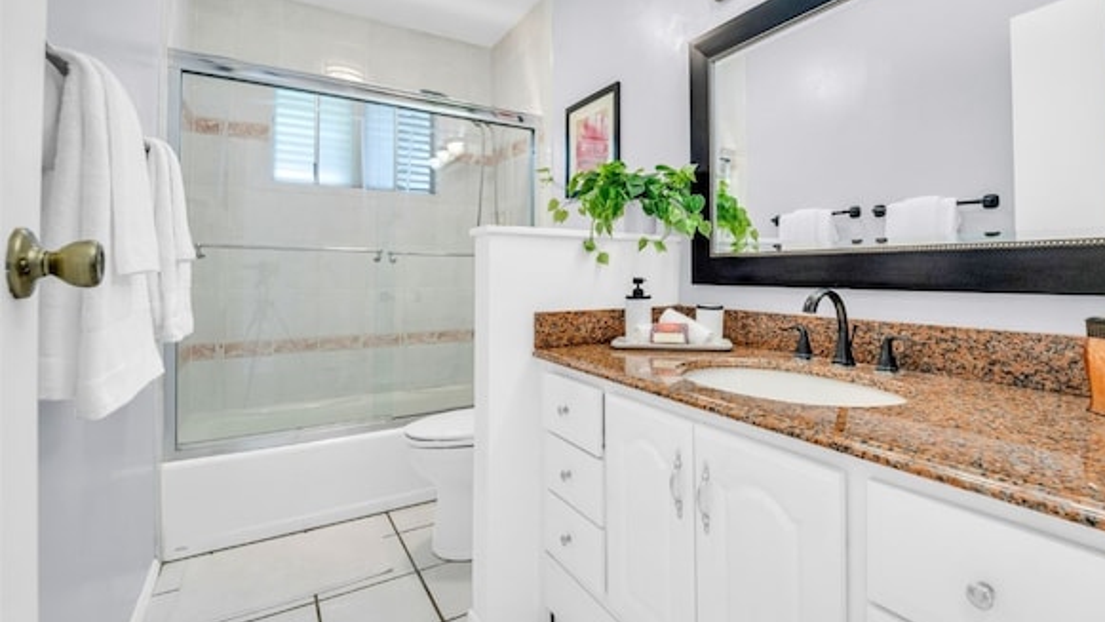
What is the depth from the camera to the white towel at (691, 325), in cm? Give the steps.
Opposite edges: (662, 311), (713, 343)
True size across the view ≈ 17.1 cm
Size in the image = √((713 - 662)² + (343 - 311)²) = 60 px
Focal length ≈ 520 px
Depth = focal length × true size / size in the image = 520 × 17.1 / 60 = 148.2 cm
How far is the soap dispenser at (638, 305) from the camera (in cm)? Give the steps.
Opposite edges: (638, 276), (638, 342)
True size across the view ≈ 19.9 cm
Size in the image = 342 - 276 = 66 px
Depth = focal length × true size / size in the image = 520 × 19.9 / 66 = 156.8 cm
